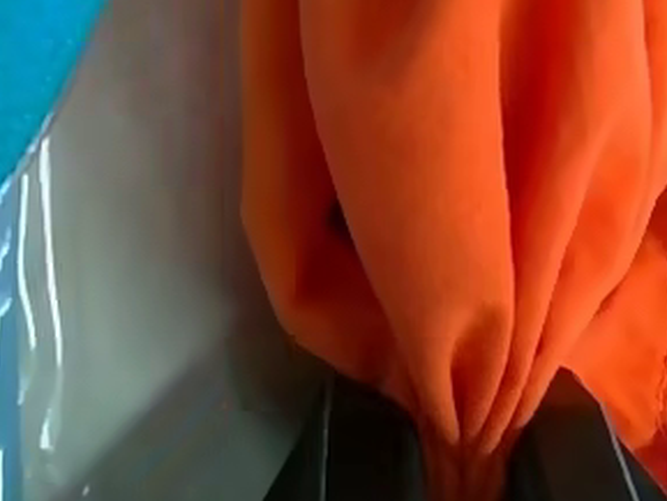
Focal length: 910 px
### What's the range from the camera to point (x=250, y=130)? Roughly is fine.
8 centimetres.

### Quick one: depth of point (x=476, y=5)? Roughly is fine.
7 centimetres.

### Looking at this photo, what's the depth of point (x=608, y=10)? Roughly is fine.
8 centimetres.

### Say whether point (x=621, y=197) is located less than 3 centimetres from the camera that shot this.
No.

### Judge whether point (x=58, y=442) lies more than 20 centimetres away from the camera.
No.

